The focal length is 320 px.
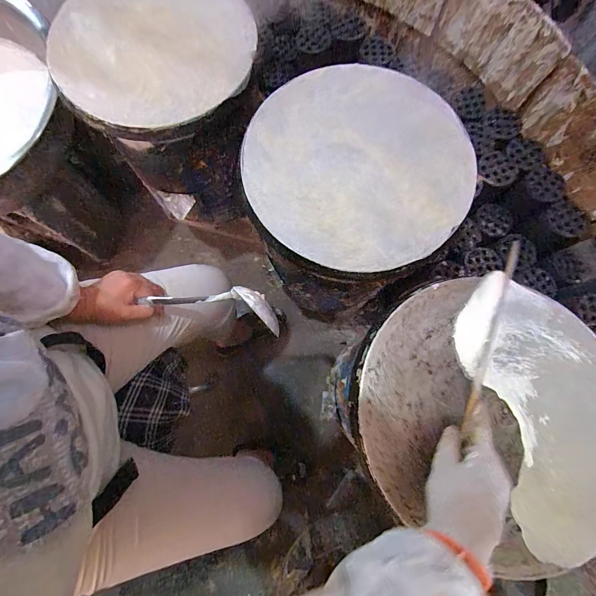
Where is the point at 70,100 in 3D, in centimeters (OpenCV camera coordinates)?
(-40.7, -35.3, 56.4)

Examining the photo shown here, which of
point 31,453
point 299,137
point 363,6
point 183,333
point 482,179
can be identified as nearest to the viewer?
point 31,453

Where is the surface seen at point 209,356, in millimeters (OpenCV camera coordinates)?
(-286, 188, 1019)

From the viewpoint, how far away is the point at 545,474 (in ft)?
1.357

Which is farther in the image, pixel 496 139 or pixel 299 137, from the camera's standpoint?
pixel 496 139

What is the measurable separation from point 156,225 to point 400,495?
44.17 inches

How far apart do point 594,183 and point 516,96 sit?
1.016 feet

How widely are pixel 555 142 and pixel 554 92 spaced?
12.1cm

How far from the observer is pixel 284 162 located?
1.694 ft

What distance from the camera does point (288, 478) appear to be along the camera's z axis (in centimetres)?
102.3

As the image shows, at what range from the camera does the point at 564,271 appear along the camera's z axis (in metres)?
0.864

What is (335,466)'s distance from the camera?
1029 mm

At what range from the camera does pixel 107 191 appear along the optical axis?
3.245ft

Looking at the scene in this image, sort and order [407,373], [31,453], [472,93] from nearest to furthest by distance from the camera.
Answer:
1. [31,453]
2. [407,373]
3. [472,93]

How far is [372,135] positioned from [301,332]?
0.734m

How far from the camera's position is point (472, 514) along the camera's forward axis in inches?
11.85

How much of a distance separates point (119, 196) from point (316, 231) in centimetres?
83.8

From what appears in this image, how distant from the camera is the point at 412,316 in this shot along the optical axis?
1.530 feet

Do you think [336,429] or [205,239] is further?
[205,239]

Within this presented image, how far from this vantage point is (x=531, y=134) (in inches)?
34.64

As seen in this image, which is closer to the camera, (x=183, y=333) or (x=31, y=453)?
(x=31, y=453)

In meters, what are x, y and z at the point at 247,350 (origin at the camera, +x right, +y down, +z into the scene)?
(-0.168, 0.175, 1.059)

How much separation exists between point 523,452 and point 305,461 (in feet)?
2.411
